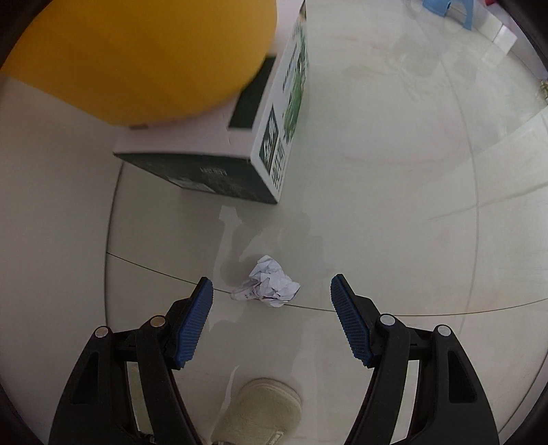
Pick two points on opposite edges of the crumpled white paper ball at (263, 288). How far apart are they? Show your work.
Actual size ≈ 5.3 cm
Edges: (248, 275), (283, 305)
Size in the image = √((283 - 248)² + (305 - 275)²) = 46 px
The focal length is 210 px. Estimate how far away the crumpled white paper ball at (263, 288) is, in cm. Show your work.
Depth = focal length × actual size / size in the image = 210 × 5.3 / 46 = 24.2 cm
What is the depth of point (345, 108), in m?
0.248
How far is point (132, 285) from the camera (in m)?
0.271
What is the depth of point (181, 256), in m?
0.261
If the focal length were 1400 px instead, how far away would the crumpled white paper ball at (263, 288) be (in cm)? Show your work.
Depth = focal length × actual size / size in the image = 1400 × 5.3 / 46 = 161.3 cm
